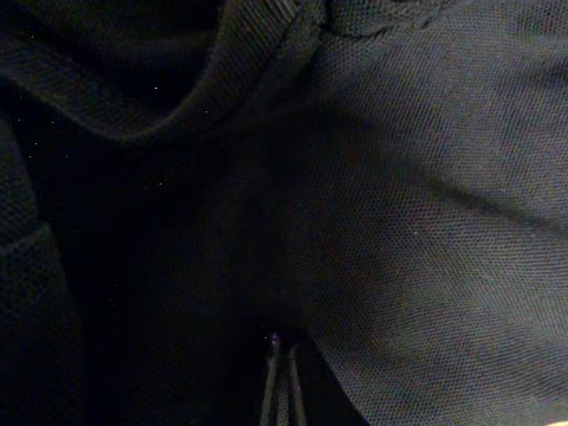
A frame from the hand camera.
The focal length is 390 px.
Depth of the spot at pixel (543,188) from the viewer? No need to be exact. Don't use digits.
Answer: Ten centimetres.
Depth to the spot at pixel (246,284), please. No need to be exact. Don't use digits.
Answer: Ten centimetres.
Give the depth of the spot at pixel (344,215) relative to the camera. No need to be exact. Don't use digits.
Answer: Ten centimetres.
